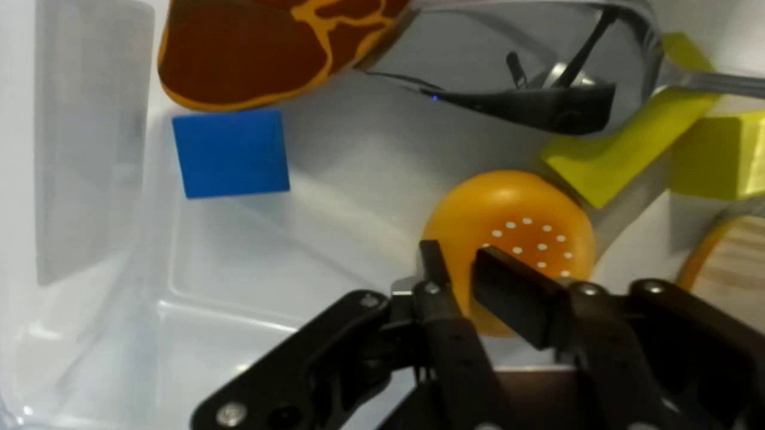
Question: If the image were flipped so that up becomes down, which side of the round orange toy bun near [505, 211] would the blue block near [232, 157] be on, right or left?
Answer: left

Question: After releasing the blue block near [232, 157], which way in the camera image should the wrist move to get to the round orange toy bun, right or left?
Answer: right

